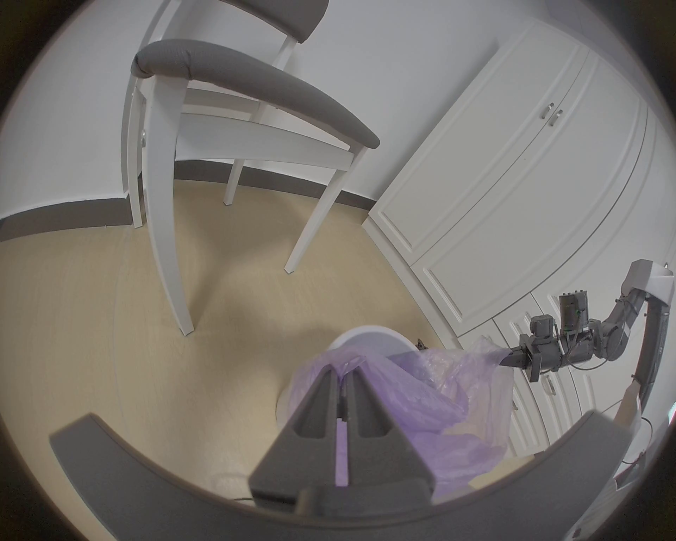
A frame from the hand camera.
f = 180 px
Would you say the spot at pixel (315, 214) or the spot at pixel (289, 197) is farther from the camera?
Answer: The spot at pixel (289, 197).
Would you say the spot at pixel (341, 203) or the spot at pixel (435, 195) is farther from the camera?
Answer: The spot at pixel (341, 203).
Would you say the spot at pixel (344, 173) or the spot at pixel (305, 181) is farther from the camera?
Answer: The spot at pixel (305, 181).
